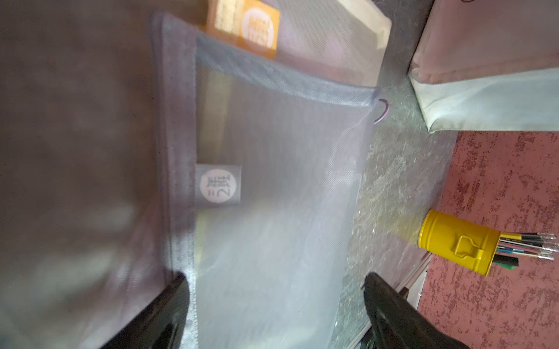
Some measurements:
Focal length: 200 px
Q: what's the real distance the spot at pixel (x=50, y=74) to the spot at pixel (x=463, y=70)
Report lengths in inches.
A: I'd say 12.6 inches.
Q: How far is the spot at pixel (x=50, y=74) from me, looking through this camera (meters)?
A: Around 0.065 meters.
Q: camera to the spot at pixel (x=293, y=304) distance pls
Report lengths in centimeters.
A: It's roughly 16.5 centimeters from the lens.
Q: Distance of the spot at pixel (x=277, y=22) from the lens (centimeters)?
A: Estimated at 9.9 centimeters.
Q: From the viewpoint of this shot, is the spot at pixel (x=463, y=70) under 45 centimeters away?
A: Yes.
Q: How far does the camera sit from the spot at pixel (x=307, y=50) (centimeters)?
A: Roughly 11.5 centimeters from the viewpoint.
